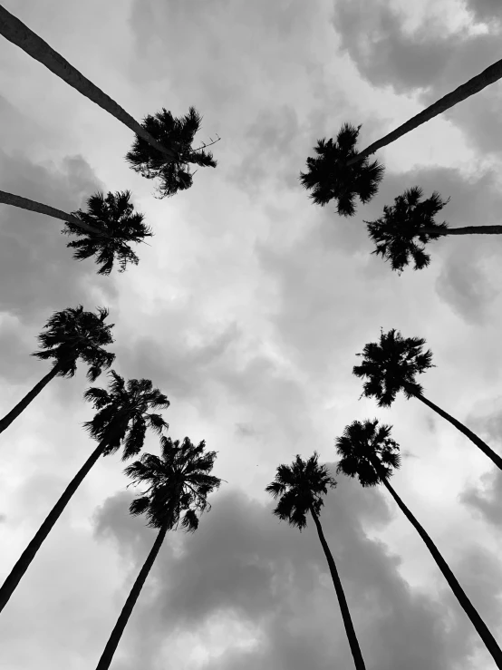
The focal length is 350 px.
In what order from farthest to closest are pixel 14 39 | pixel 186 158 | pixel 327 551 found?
1. pixel 327 551
2. pixel 186 158
3. pixel 14 39

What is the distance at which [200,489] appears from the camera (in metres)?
19.5

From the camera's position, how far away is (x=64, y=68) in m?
6.63

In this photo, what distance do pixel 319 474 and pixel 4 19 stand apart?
73.2 ft

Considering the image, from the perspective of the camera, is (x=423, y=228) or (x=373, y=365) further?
(x=373, y=365)

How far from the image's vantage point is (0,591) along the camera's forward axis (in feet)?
34.4

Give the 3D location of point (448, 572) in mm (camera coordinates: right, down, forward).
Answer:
(7899, 9515, 14008)

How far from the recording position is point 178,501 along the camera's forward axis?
61.0 feet

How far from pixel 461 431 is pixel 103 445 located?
16.1 m

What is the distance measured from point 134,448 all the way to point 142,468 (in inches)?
45.6

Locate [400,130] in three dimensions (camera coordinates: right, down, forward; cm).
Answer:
(442, -607, 1036)

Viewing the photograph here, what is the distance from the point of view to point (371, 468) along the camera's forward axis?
66.6 feet

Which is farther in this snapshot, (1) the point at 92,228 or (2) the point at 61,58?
(1) the point at 92,228

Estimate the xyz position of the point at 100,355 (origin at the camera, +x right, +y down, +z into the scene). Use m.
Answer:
(-8.43, 1.16, 19.53)

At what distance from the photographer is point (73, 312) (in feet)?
63.8

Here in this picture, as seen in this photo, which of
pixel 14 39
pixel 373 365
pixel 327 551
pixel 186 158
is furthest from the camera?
pixel 373 365

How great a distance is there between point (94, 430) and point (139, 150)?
13.0m

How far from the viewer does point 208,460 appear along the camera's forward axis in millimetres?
19906

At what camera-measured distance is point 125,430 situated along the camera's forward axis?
18.1m

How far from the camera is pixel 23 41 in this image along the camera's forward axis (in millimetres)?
5699

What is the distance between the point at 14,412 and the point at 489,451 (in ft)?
64.5

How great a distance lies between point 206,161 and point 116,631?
18.0m
